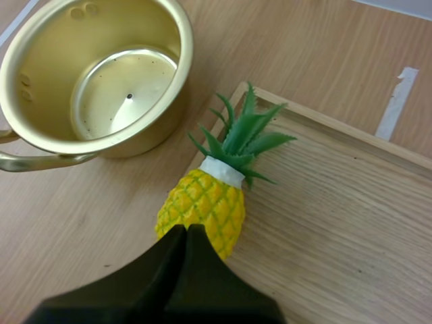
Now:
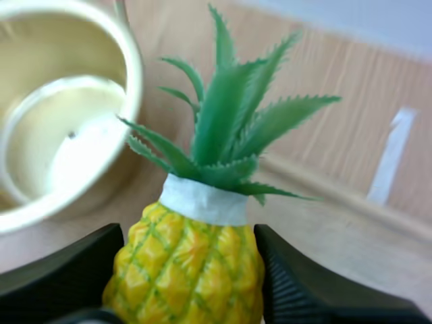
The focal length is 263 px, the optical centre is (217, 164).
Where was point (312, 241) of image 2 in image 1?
[325, 170]
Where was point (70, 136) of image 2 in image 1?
[129, 97]
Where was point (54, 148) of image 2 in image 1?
[116, 105]
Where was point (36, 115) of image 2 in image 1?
[100, 79]
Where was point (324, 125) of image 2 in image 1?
[338, 81]
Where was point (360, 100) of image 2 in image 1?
[370, 59]
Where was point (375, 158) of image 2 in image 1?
[382, 107]
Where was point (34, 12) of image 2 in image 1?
out of view
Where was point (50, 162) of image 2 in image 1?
[114, 116]
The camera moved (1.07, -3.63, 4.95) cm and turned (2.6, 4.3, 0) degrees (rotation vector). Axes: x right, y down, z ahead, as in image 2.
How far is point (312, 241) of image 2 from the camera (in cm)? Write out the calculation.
Match in image 1: (325, 170)
Lens distortion: small
Corrected for the turn = (325, 170) rotated by (-2.6, -4.3, 0) degrees = (303, 182)
Shift in y = 182 − 241 = -59 px
Pixels from centre = 182 − 164 = 18 px
Depth = (focal length × move down − pixels from centre × move ahead) / shift = (263 × (-3.63) − 18 × 4.95) / (-59) = (-954.69 − 89.1) / (-59) = -1043.79 / (-59) = 17.7 cm
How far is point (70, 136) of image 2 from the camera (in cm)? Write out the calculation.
Match in image 1: (129, 97)
Lens distortion: small
Corrected for the turn = (129, 97) rotated by (-2.6, -4.3, 0) degrees = (108, 108)
Shift in x = 108 − 70 = 38 px
Pixels from centre = 108 − 217 = -109 px
Depth = (focal length × move right − pixels from centre × move ahead) / shift = (263 × 1.07 − (-109) × 4.95) / 38 = (281.41 − (-539.55)) / 38 = 820.96 / 38 = 21.6 cm
